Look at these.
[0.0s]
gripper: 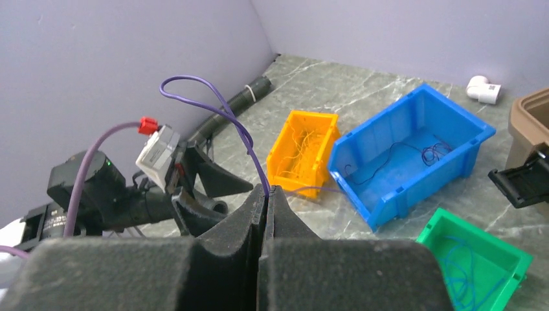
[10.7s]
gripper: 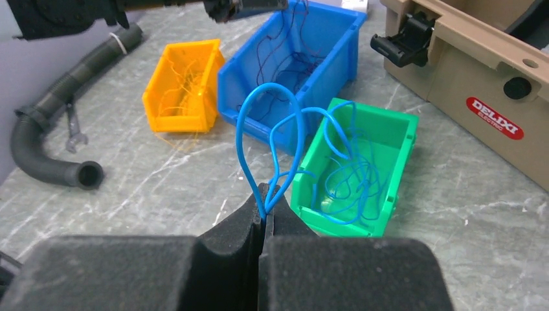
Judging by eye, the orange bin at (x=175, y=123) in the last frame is twenty inches from the camera.
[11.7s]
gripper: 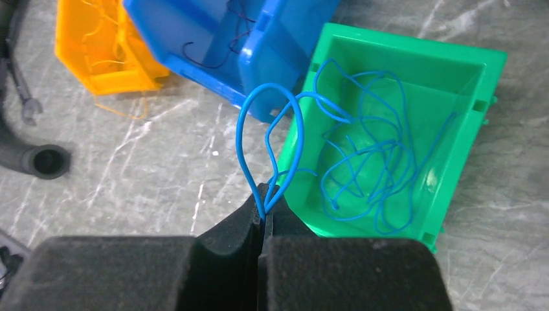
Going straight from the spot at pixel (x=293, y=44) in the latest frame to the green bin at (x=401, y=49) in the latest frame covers three inches.
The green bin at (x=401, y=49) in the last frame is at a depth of eight inches.
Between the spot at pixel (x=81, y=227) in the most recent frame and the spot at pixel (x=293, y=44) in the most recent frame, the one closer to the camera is the spot at pixel (x=293, y=44) in the most recent frame.
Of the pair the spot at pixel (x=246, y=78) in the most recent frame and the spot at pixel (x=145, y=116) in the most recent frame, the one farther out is the spot at pixel (x=145, y=116) in the most recent frame.
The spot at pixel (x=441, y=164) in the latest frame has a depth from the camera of eight inches.
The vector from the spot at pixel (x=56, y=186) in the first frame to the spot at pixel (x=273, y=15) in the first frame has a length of twenty-nine inches.
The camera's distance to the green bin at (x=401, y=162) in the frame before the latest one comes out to thirteen inches.
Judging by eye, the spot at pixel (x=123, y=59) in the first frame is twenty-six inches from the camera.
